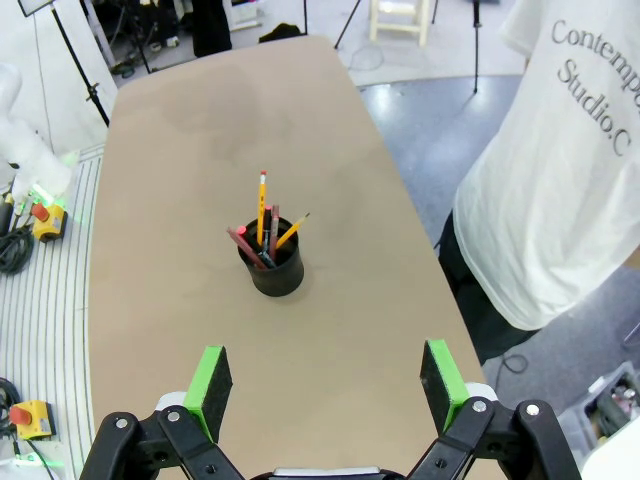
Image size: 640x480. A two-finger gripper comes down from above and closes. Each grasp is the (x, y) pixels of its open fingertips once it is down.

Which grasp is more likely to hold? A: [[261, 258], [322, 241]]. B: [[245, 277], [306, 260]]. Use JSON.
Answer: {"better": "B", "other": "slips"}

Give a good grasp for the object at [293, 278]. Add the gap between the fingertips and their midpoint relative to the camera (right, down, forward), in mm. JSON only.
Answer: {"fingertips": [[246, 282], [308, 262]], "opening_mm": 89, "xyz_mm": [-59, 31, 497]}

